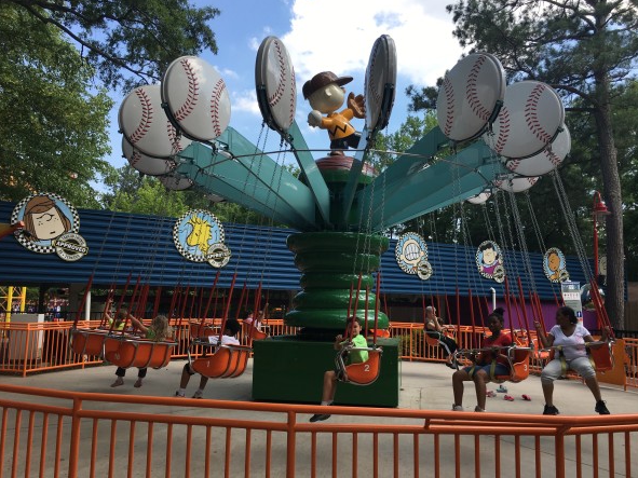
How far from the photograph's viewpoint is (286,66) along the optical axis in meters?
4.78

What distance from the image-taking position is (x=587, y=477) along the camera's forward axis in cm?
373

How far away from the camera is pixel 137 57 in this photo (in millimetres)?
10976

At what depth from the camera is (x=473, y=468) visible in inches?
148

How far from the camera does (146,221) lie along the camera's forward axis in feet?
42.9

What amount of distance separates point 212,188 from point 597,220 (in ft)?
34.6

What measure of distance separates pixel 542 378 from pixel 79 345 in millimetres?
5205

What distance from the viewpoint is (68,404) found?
19.3 feet

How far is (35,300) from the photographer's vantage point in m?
43.0

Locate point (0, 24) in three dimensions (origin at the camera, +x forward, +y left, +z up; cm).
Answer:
(1341, 853, 576)

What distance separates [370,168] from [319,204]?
1.10 metres

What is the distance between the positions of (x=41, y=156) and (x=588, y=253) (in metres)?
26.9

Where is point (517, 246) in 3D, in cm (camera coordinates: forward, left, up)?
(2725, -1083, -41)

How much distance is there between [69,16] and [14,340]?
6.95 meters

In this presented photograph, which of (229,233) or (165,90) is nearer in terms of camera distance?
(165,90)

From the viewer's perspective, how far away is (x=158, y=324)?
21.9 feet

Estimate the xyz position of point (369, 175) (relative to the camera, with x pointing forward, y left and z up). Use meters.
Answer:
(6.95, -0.70, 0.89)

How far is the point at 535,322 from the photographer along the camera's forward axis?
560 cm

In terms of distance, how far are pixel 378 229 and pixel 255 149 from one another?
2079 mm

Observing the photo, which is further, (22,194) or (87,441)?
(22,194)

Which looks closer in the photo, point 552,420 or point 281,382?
point 552,420

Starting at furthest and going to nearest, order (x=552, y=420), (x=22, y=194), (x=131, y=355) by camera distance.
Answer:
(x=22, y=194), (x=131, y=355), (x=552, y=420)

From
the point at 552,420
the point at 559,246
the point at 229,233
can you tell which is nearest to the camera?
the point at 552,420
